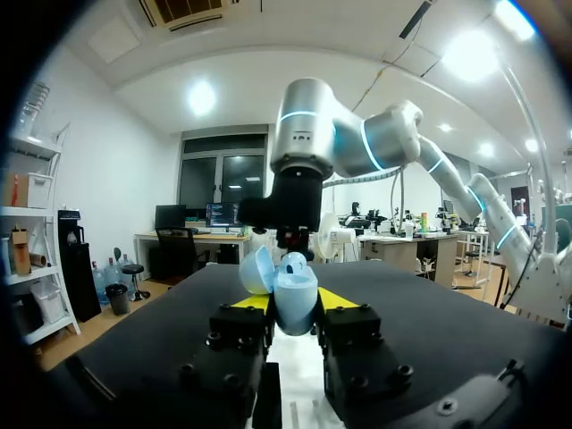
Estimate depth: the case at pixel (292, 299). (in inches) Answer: 4.1 in
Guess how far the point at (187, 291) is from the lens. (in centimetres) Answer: 37.1 cm
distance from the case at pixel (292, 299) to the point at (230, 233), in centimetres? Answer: 219.5 cm
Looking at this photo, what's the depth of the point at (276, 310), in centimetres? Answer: 11.0 cm
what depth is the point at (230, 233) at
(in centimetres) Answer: 215.7 cm
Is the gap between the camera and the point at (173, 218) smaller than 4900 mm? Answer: yes
